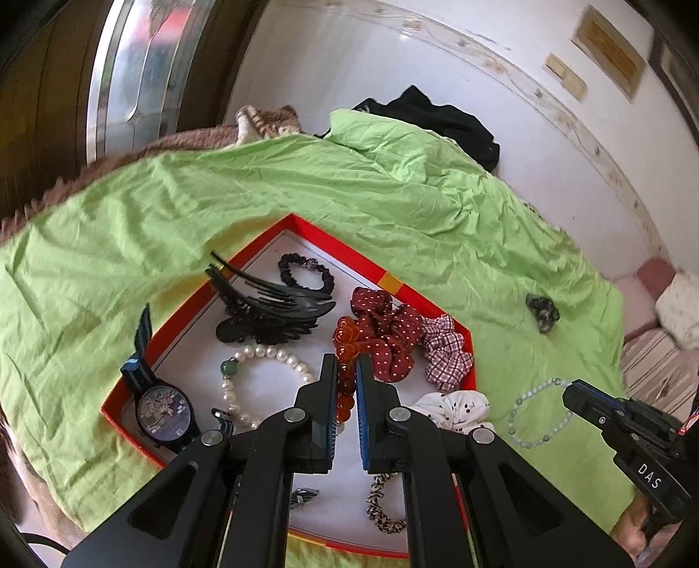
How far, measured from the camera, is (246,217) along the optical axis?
0.28 meters

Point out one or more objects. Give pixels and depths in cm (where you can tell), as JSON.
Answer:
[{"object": "pearl bracelet", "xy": [262, 380]}, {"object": "red tray", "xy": [384, 279], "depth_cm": 30.9}, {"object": "pale bead bracelet", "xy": [539, 413]}, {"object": "amber bead bracelet", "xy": [344, 350]}]

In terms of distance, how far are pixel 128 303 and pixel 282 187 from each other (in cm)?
31.3

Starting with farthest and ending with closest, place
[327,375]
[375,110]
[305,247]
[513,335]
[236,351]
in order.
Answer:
1. [375,110]
2. [513,335]
3. [305,247]
4. [236,351]
5. [327,375]

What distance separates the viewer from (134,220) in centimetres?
20.7

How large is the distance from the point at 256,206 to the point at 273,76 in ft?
2.86

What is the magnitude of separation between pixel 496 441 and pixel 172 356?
7.64 inches

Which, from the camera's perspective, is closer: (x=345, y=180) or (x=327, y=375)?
(x=327, y=375)

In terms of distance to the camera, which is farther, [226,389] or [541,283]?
[541,283]

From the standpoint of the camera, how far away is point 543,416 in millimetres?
312

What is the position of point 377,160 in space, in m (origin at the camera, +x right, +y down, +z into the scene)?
(0.071, -0.310, 0.575)

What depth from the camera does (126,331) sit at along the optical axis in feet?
0.48

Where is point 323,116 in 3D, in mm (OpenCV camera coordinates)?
(-90, -642, 828)

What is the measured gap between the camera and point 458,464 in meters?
0.06

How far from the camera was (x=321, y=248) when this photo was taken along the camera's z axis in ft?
1.00

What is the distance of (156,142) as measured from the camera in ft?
1.16

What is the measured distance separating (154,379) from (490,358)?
0.40 m

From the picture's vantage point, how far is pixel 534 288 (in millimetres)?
556
